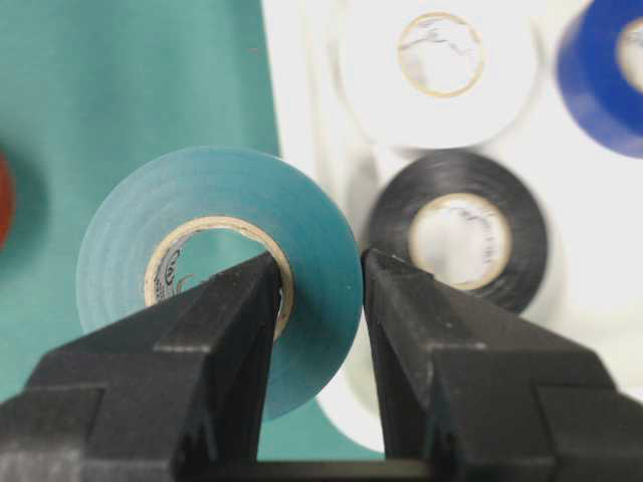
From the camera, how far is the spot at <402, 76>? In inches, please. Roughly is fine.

About 10 in.

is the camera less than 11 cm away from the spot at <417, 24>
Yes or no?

no

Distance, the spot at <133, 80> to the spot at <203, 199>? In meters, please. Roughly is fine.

I get 0.15 m.

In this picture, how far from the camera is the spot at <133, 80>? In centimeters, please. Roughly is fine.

That's 27 cm.

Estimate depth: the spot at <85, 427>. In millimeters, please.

It's roughly 79 mm from the lens.

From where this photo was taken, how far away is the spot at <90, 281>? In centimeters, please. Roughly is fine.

It's roughly 14 cm from the lens.

